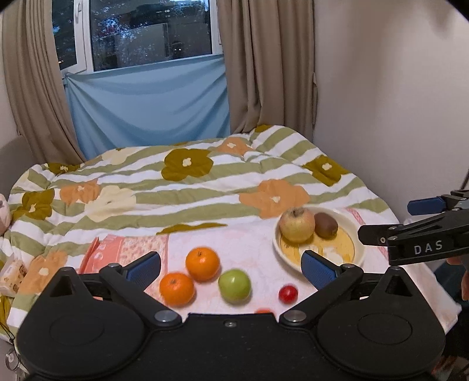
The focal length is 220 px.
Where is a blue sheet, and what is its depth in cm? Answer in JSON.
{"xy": [146, 108], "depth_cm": 133.1}
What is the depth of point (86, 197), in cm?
86.5
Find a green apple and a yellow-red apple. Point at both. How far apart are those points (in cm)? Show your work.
Green apple: at (234, 285), depth: about 31.4 cm
Yellow-red apple: at (296, 224), depth: about 39.1 cm
Gap across the image: about 14.4 cm
Depth gap = 39.1 - 31.4 = 7.7 cm
Total distance = sqrt(gap across the image^2 + depth gap^2) = sqrt(14.4^2 + 7.7^2) = 16.3 cm
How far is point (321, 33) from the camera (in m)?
1.016
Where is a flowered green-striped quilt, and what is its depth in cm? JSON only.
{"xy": [187, 187], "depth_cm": 91.4}
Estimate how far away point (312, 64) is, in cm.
120.4
